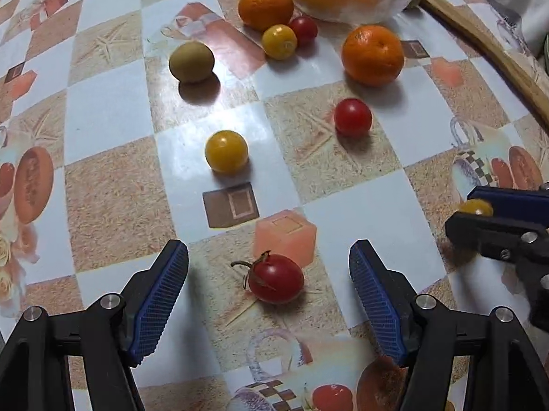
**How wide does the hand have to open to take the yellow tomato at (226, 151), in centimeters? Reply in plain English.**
Maybe 2.1 cm.

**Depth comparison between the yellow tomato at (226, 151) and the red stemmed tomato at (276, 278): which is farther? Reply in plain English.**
Looks like the yellow tomato.

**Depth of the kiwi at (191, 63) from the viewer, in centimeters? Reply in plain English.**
Approximately 15.0 cm.

